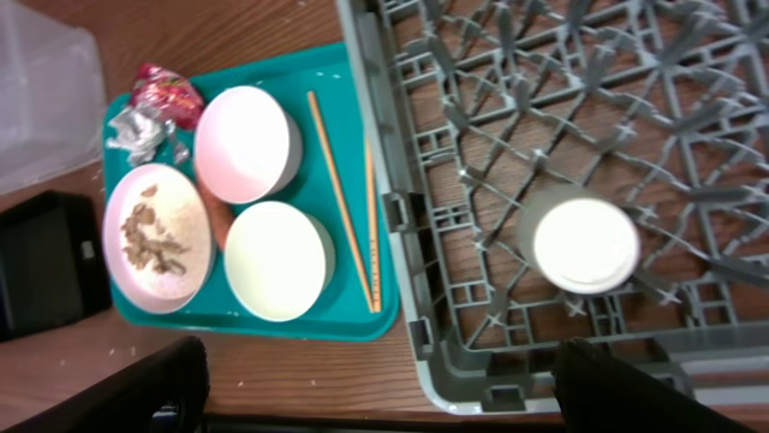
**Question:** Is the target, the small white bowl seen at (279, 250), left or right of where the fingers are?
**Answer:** Left

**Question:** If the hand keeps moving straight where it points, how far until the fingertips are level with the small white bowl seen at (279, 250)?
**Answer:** 11.0 inches

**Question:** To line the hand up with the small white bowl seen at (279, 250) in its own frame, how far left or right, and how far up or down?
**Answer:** Left 4.2 inches, down 5.1 inches

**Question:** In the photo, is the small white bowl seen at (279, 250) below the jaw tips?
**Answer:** No

